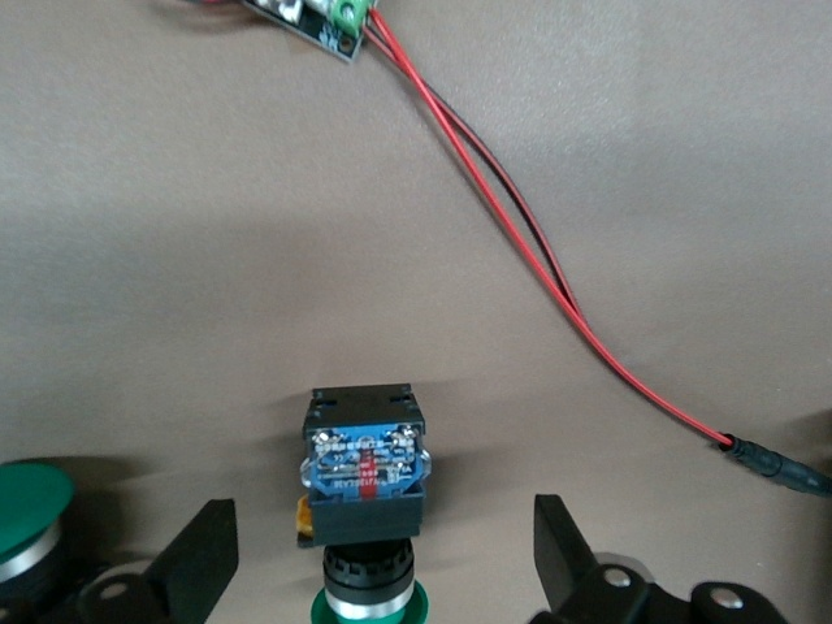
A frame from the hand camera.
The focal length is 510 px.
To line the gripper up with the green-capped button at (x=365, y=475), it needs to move 5 mm to the left.
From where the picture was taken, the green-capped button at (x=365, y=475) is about 146 mm away.
